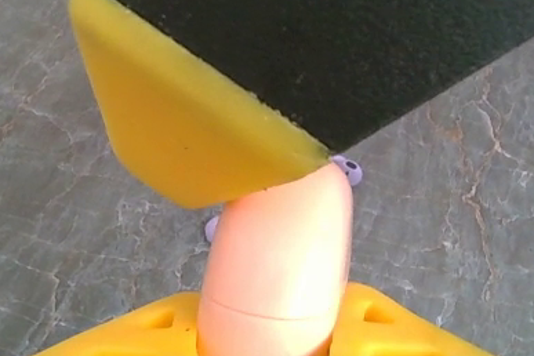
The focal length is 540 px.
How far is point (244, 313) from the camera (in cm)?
7.1
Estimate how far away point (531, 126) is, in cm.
35.0
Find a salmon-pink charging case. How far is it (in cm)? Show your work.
Pixel: (276, 320)
Edges: (202, 292), (338, 315)
Apparent size = √((338 − 202)² + (315 − 292)²) = 138 px
Physical size ≈ 1.9 cm
Distance = focal length × physical size ÷ apparent size = 540 × 1.9 ÷ 138 = 7.4 cm
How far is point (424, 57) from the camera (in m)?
0.052
